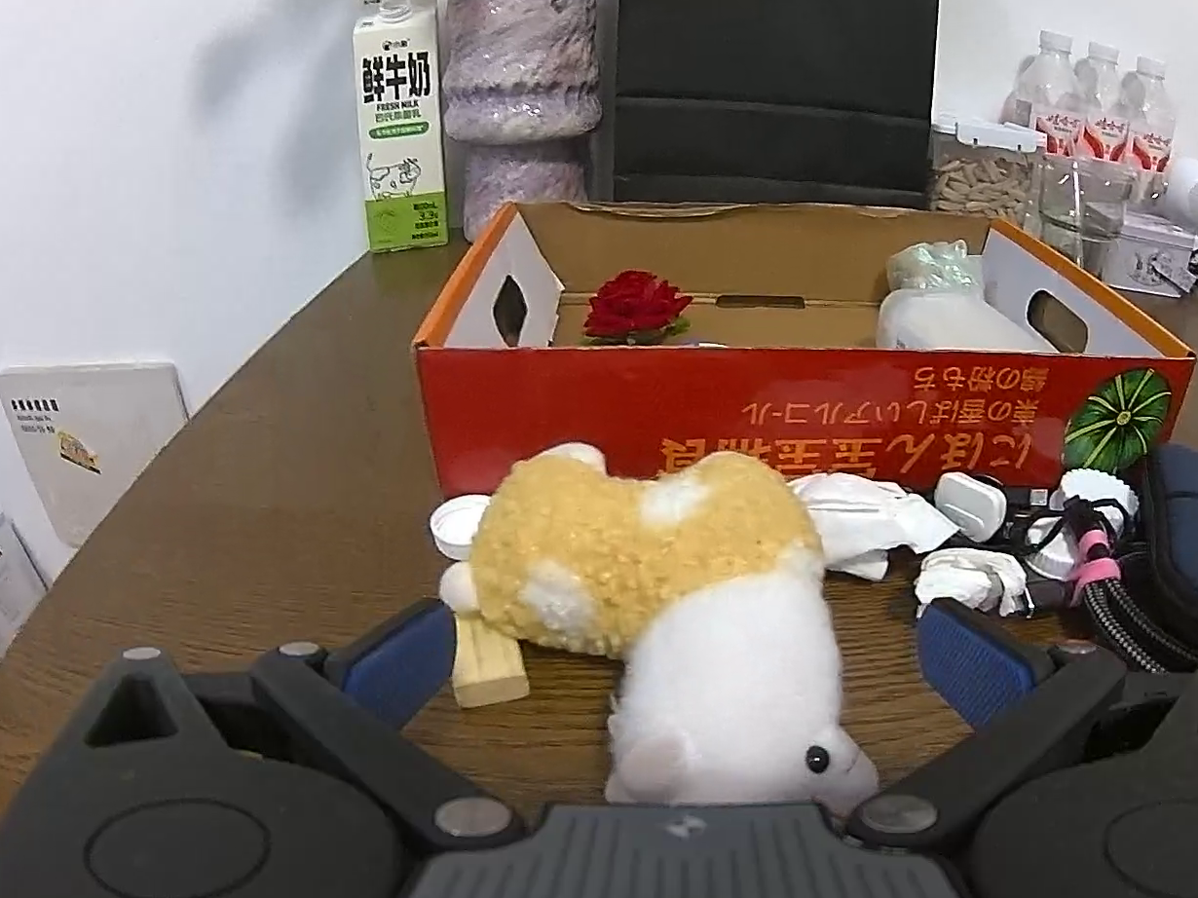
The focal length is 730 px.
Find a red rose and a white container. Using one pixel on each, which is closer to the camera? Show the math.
Red rose: pixel (636, 304), depth ≈ 39.9 cm
White container: pixel (947, 328), depth ≈ 35.4 cm
Comparison: 35.4 < 39.9
Closer to the camera: white container
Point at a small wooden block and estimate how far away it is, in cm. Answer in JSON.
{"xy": [491, 665], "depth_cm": 19.9}
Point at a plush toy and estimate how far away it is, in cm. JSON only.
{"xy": [655, 581], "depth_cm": 18.6}
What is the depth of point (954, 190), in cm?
57.1
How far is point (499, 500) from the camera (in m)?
0.210
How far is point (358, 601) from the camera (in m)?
0.234
